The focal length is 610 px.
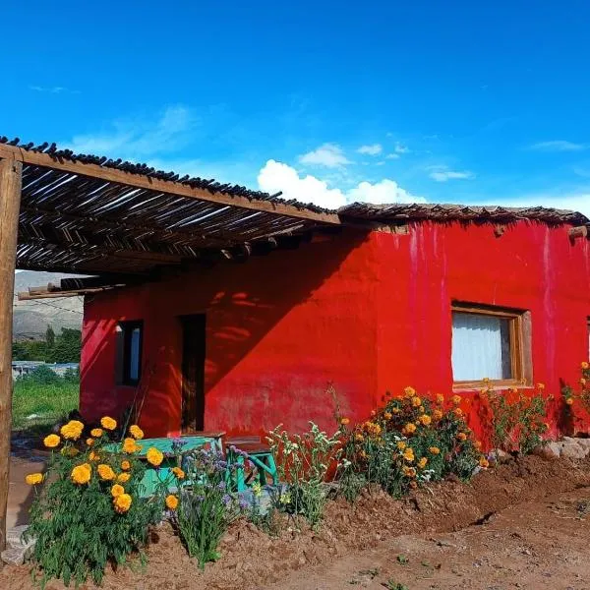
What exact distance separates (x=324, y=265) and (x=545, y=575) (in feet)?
12.4

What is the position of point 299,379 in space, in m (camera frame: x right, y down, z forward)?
(0.05, 0.98, 7.04)

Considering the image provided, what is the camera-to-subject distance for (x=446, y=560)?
457cm

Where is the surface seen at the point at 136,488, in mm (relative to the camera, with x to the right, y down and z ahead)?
(-996, 1212, 3809)

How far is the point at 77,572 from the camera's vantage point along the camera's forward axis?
3623mm

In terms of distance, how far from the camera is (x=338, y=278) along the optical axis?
22.1 ft

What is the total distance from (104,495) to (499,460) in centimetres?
489

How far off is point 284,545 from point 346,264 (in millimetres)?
3185

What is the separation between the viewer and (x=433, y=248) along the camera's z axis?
696 centimetres

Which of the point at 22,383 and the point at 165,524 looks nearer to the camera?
the point at 165,524

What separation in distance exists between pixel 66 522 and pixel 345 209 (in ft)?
12.2

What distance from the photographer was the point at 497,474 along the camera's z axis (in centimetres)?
661

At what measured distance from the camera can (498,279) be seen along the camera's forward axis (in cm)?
771

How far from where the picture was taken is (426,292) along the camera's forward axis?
682 cm

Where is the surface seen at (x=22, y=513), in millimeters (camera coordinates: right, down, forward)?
(-2599, 2084, 5781)

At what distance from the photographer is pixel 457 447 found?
6.10m

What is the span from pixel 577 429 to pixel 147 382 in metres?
6.51

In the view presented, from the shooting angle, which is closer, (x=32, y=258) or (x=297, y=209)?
(x=297, y=209)

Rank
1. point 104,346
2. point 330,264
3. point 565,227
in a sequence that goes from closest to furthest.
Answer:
point 330,264 → point 565,227 → point 104,346

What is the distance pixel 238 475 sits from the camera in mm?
5477

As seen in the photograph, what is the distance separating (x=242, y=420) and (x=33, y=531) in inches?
163

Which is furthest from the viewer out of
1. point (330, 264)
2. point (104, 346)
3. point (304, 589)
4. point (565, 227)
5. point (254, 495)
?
point (104, 346)

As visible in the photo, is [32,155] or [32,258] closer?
[32,155]
